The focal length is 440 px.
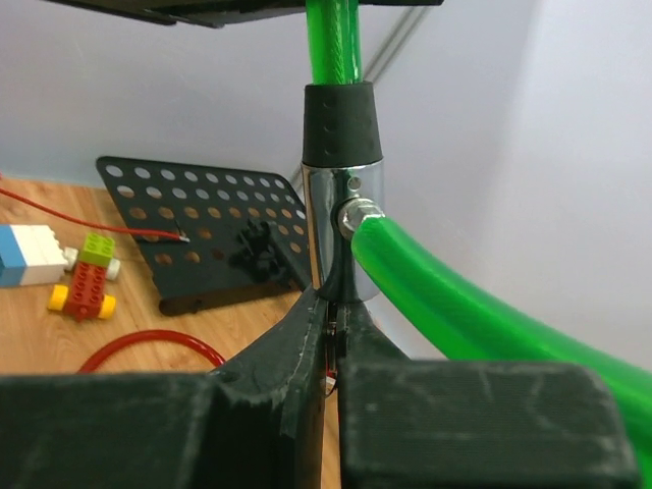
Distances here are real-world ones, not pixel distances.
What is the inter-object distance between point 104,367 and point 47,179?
372mm

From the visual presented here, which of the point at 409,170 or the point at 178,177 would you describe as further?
the point at 409,170

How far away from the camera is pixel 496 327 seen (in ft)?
0.227

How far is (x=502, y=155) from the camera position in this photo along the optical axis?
727mm

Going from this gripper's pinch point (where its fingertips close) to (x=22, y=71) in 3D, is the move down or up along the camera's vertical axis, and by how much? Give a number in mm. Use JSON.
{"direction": "up", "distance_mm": 238}

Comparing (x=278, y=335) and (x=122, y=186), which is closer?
(x=278, y=335)

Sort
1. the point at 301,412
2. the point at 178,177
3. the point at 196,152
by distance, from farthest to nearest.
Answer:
1. the point at 196,152
2. the point at 178,177
3. the point at 301,412

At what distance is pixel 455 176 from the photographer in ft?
2.562

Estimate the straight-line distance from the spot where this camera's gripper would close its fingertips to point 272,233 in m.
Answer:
0.552

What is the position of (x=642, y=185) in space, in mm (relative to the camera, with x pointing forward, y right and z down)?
(598, 456, -84)

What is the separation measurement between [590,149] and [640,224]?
0.439ft

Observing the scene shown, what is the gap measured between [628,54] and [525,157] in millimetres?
201

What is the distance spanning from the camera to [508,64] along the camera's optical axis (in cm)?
72.5

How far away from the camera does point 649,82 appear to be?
1.950 ft

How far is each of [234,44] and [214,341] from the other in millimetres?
463

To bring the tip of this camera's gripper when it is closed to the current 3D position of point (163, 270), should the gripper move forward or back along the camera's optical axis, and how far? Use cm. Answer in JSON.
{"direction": "forward", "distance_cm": 42.4}

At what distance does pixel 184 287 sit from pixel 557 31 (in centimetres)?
69.1

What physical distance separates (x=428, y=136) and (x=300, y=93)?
26.0 cm

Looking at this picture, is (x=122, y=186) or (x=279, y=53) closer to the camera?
(x=122, y=186)

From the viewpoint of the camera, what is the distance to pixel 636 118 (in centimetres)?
60.4

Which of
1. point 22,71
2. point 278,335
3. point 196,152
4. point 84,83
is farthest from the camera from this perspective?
point 196,152

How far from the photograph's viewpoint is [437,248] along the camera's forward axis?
801 millimetres

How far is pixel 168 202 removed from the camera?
2.209ft

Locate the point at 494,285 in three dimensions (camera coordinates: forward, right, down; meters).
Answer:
(0.732, 0.289, 0.071)

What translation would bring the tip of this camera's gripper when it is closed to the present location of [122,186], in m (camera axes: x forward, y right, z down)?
(0.492, -0.293, -0.100)

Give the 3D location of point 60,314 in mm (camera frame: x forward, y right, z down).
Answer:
(495, -291, 77)

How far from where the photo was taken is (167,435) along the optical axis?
0.033 m
